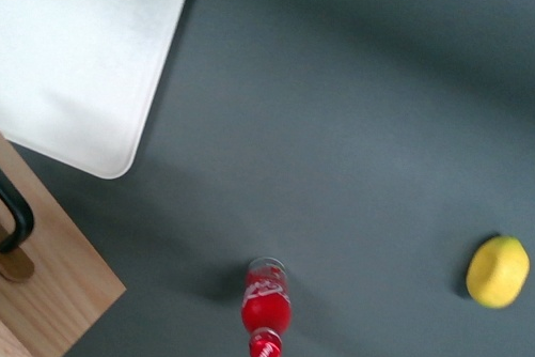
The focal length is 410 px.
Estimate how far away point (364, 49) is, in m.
0.458
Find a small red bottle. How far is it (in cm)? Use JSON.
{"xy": [265, 310], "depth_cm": 41.2}
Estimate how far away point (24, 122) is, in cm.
51.4
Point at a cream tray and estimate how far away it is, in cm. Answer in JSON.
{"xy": [62, 60], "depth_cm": 49.0}
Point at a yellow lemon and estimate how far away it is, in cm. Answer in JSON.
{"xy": [497, 272], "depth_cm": 46.6}
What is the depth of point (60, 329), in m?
0.276
